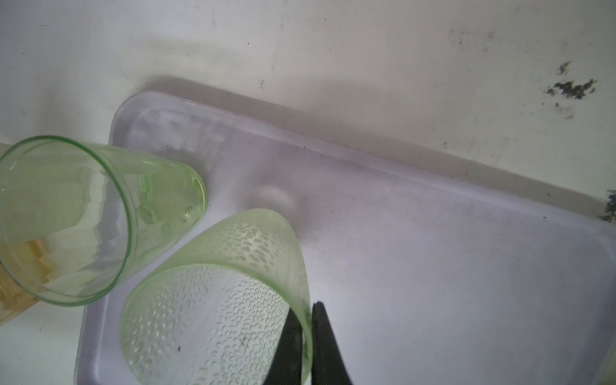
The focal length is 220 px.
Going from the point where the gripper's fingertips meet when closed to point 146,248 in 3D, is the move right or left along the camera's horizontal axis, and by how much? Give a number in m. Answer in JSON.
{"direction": "left", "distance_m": 0.077}

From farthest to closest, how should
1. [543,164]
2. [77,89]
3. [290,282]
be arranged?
[77,89], [543,164], [290,282]

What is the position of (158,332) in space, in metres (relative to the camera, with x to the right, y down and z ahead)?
(-0.065, 0.058, 0.094)

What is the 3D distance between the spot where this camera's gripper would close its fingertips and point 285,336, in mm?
22

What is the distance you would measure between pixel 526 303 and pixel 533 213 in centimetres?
6.2

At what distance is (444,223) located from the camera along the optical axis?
0.15 m

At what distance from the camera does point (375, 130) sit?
0.15 m

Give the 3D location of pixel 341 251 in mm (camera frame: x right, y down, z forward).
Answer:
(26, 44, 163)

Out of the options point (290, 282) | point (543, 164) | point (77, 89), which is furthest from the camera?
point (77, 89)

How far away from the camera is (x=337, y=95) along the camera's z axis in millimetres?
155

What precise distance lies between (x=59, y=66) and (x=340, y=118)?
22.5 centimetres

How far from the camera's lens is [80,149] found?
0.09 meters

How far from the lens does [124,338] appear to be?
0.08 metres

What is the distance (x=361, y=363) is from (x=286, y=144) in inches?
6.71

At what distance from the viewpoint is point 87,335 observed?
0.19 metres

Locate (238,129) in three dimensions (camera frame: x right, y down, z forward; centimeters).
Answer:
(-5.1, -4.1, 16.0)

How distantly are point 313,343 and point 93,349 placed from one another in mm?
242

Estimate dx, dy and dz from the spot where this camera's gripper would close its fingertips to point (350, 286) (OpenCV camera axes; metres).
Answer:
(0.034, 0.020, 0.071)

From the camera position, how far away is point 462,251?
155 mm

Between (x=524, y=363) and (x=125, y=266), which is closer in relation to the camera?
(x=125, y=266)

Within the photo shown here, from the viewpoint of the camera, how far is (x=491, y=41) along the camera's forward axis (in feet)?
0.47

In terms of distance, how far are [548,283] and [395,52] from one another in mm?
186

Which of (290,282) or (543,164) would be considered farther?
(543,164)

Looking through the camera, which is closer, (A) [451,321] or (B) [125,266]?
(B) [125,266]

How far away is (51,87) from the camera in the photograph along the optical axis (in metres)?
0.17

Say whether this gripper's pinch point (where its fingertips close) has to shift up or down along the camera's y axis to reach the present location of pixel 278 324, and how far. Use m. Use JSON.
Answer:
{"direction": "down", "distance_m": 0.023}

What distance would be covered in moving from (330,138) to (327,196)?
0.129ft
